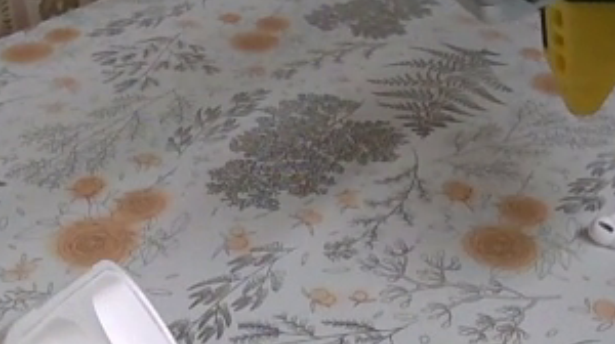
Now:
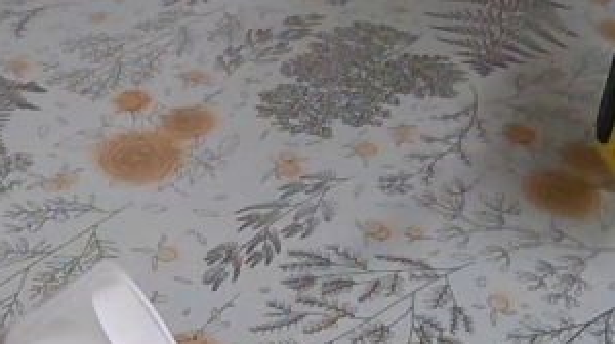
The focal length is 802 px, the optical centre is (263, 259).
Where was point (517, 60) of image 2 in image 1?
[455, 119]
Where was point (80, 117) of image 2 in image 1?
[38, 208]
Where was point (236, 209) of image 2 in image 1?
[188, 286]
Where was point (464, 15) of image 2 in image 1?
[404, 79]
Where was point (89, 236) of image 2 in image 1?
hidden
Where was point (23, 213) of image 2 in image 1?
out of view
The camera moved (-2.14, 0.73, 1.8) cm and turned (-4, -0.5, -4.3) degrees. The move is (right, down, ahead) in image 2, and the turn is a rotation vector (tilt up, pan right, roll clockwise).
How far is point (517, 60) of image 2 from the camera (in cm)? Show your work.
Same point in image 1: (455, 119)
Lens distortion: small
With the camera's turn undone = (455, 119) rotated by (4, 0.5, 4.3) degrees = (477, 76)
Disparity in x = 477 − 517 = -40 px
Pixels from centre = 477 − 263 = 214 px
Depth = (focal length × move right − pixels from centre × move ahead) ÷ disparity = (802 × (-2.14) − 214 × 1.8) ÷ (-40) = (-1716.28 − 385.2) ÷ (-40) = -2101.48 ÷ (-40) = 52.5 cm
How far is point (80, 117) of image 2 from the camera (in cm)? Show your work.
Same point in image 1: (38, 208)
Lens distortion: small
With the camera's turn undone = (38, 208) rotated by (4, 0.5, 4.3) degrees = (50, 135)
Disparity in x = 50 − 80 = -30 px
Pixels from centre = 50 − 263 = -213 px
Depth = (focal length × move right − pixels from centre × move ahead) ÷ disparity = (802 × (-2.14) − (-213) × 1.8) ÷ (-30) = (-1716.28 − (-383.4)) ÷ (-30) = -1332.88 ÷ (-30) = 44.4 cm
